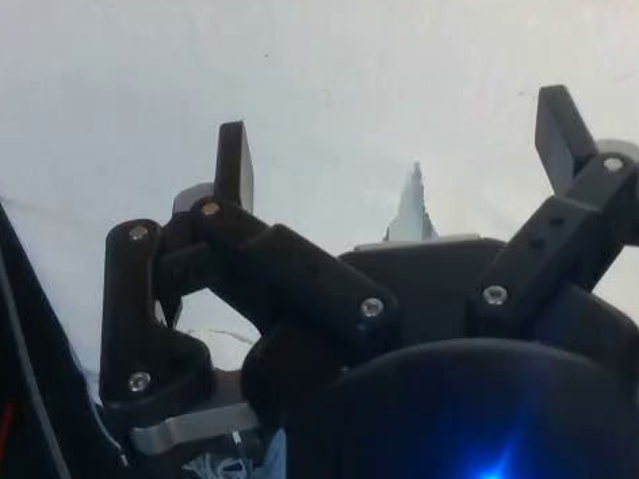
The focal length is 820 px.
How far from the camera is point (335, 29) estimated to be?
0.60 metres

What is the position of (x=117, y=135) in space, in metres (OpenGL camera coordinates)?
(-0.167, 0.086, -0.676)

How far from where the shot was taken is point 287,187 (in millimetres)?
720

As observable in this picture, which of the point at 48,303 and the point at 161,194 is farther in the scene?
the point at 48,303

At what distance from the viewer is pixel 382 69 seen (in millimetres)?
631

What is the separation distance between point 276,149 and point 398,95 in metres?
0.11

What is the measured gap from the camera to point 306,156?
2.276 feet

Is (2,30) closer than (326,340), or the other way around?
(326,340)

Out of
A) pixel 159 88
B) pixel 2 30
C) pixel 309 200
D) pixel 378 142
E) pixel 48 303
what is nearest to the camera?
pixel 2 30

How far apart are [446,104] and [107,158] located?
11.24 inches

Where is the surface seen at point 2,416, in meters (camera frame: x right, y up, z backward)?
(-0.451, -0.251, -1.165)

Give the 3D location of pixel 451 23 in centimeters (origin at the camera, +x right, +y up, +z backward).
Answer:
(9.6, 15.7, -60.3)

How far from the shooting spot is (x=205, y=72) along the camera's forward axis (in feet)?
2.07

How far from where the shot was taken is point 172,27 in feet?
1.97

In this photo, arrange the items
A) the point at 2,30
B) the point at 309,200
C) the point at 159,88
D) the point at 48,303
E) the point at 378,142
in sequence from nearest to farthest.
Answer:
the point at 2,30 < the point at 159,88 < the point at 378,142 < the point at 309,200 < the point at 48,303

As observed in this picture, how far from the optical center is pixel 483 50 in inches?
24.44

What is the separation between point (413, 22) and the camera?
0.60 meters

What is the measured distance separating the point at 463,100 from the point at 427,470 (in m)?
0.57

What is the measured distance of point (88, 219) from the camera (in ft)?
2.45

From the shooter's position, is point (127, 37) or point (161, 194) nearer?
point (127, 37)

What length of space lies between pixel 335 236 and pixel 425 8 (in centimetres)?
24.5

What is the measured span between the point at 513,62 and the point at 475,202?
0.15m

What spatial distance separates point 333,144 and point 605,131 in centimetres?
22.0
